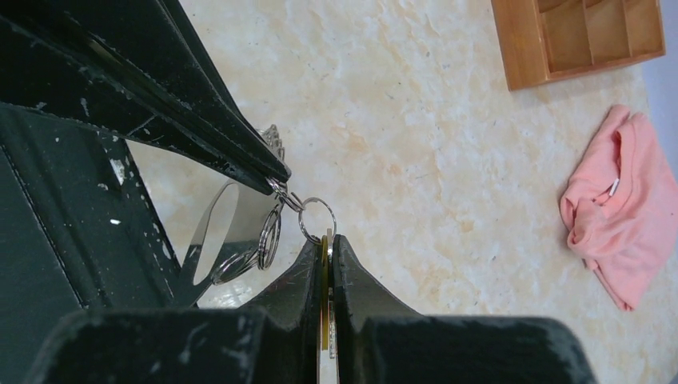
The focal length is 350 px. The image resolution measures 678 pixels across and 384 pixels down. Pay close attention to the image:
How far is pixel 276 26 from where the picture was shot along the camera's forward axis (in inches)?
11.47

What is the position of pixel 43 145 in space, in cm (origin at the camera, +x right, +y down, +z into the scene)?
(-19.4, -3.2, 22.4)

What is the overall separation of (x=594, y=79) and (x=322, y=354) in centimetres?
57.0

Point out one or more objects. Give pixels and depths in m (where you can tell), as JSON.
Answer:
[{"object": "small split ring", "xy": [317, 218]}, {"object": "keys", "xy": [325, 264], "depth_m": 0.110}]

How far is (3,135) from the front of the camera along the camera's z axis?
0.705ft

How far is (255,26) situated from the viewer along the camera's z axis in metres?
0.284

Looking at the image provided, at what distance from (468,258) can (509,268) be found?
67 mm

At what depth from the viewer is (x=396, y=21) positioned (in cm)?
34.3

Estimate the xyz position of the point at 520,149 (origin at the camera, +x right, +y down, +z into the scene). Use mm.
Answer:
(221, -55, 419)

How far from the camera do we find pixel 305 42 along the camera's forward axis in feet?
0.991

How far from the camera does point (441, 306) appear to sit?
366 mm

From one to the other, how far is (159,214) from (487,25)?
0.395m

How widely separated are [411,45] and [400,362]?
367 mm

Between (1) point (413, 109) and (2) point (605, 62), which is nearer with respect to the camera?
(1) point (413, 109)

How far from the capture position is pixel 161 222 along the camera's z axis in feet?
0.836

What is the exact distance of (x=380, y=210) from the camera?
1.098 feet

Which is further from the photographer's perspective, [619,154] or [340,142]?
[619,154]

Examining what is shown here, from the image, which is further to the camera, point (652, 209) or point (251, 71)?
point (652, 209)
